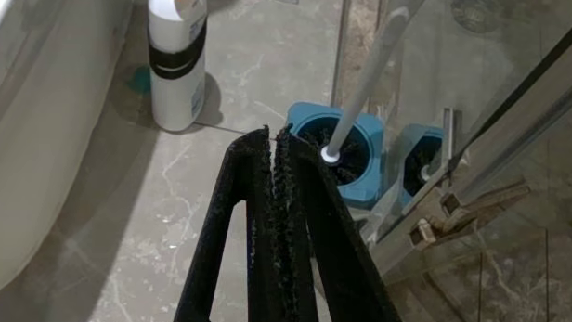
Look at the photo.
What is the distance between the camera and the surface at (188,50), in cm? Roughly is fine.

60 cm

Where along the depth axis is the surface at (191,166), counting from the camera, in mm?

719 mm

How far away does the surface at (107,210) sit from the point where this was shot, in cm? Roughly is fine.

67 cm

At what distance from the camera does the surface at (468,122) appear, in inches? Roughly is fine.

16 in

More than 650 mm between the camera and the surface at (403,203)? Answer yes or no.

no

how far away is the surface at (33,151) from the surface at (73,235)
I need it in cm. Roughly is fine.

14 cm

